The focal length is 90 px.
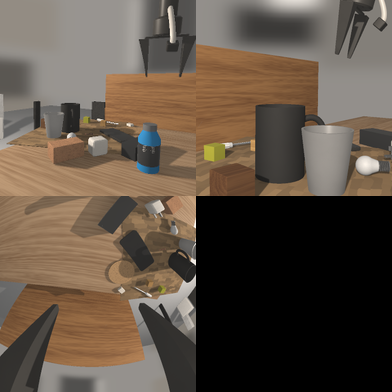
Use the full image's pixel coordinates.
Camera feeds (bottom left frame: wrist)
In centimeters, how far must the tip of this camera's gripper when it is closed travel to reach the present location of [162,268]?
36.1

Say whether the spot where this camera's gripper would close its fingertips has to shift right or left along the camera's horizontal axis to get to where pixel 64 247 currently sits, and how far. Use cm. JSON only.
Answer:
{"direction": "left", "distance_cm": 10.5}

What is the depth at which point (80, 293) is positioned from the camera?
0.733 metres

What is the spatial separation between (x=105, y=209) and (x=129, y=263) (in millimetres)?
192

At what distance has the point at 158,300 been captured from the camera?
1550 millimetres

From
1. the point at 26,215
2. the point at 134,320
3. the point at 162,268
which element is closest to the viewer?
the point at 26,215

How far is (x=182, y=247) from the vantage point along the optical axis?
0.219m

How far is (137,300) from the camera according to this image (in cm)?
149.1

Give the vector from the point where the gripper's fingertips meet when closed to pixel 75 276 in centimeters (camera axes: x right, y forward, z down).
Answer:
(-8.6, 22.1, -7.8)

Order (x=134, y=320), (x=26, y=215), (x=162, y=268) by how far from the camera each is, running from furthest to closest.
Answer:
(x=134, y=320)
(x=162, y=268)
(x=26, y=215)

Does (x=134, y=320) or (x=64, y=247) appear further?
(x=134, y=320)

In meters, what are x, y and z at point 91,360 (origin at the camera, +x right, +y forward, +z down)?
(-0.027, 0.390, 0.342)

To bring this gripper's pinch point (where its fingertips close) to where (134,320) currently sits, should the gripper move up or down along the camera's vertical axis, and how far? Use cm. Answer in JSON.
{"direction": "down", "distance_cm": 18.3}

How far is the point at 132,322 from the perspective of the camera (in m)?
0.625

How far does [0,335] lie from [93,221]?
2.490 ft

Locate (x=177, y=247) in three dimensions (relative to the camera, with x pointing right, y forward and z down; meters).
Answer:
(0.325, 0.240, -0.186)

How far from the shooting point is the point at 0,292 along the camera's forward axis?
3.813ft

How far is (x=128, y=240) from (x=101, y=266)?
12.7 centimetres

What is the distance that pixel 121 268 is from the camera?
1.004ft

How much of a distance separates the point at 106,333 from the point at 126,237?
1.659 feet

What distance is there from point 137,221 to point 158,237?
0.093m

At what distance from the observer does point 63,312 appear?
1.865 feet

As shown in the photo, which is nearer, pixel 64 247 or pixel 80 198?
pixel 80 198

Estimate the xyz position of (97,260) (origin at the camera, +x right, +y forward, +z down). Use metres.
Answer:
(0.000, 0.291, -0.109)

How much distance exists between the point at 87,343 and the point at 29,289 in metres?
0.637

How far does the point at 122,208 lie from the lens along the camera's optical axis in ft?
0.500
